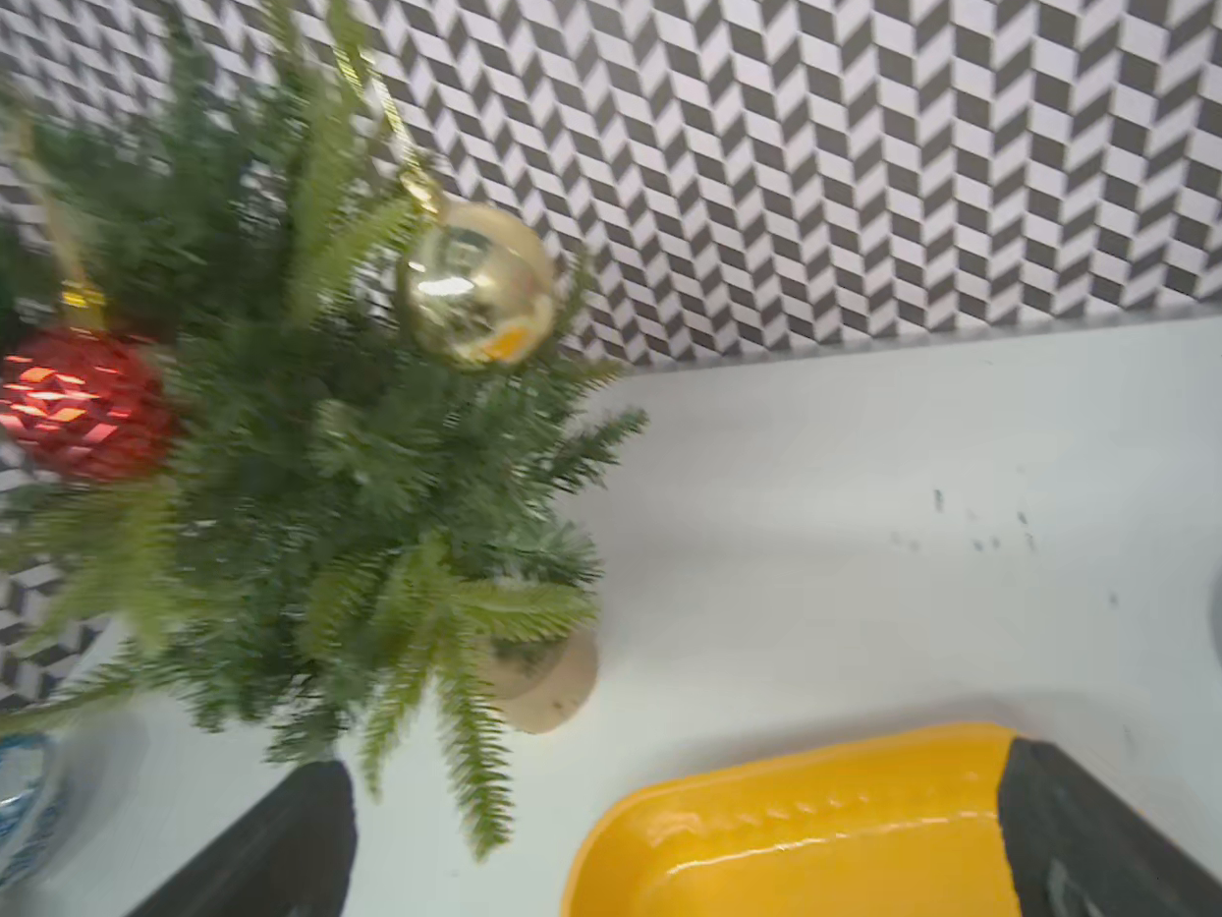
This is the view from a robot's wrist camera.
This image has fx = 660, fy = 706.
<question>Set the gripper width for the gold bauble: how wide is it? Round it. Reply in plain English.</question>
<answer>The real width of the gold bauble is roughly 0.05 meters.</answer>
<question>Based on this photo, what's the distance between the gold bauble at [476, 269] and the yellow tray at [823, 863]? Round it. Reply in plain English.</question>
<answer>distance from the gold bauble at [476, 269] to the yellow tray at [823, 863] is roughly 0.32 meters</answer>
<question>which one is more distant the yellow tray or the gold bauble
Reply in plain English.</question>
<answer>Of the pair the yellow tray and the gold bauble, the one farther out is the yellow tray.</answer>
